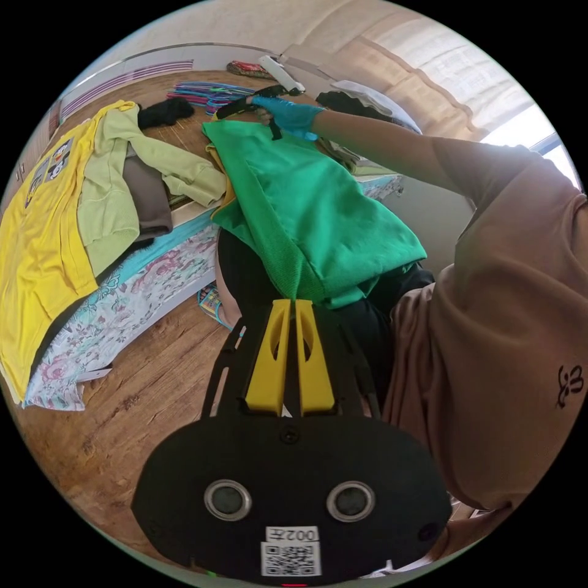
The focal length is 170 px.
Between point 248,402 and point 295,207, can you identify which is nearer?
point 248,402

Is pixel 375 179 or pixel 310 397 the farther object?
pixel 375 179

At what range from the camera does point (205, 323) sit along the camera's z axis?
0.898 meters

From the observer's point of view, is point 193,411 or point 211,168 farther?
point 193,411

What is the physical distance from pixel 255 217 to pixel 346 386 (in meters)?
0.284

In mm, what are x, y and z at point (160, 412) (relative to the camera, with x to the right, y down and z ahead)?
(-771, 633, 653)

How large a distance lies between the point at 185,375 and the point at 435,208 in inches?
101.98

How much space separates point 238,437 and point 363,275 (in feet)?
0.949

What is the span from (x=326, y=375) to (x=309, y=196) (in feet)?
1.282

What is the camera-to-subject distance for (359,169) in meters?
0.596

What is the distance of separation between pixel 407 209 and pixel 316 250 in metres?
1.962

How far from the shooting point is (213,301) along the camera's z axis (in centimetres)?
82.6

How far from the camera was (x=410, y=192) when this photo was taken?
139.4cm

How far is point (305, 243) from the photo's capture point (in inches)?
11.47

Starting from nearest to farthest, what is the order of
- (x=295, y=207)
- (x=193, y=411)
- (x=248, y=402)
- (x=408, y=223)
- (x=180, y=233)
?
(x=248, y=402)
(x=180, y=233)
(x=295, y=207)
(x=193, y=411)
(x=408, y=223)

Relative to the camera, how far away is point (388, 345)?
0.892ft

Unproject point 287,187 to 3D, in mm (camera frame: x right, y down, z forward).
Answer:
(-22, -247, 336)

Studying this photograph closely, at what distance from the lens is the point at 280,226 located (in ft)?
0.908

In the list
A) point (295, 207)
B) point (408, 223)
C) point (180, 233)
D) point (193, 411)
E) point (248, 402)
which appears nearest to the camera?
point (248, 402)

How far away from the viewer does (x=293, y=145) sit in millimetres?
426

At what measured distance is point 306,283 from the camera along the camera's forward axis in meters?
0.252

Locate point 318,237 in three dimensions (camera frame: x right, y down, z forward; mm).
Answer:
(39, -114, 307)

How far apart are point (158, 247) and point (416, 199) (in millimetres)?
2163
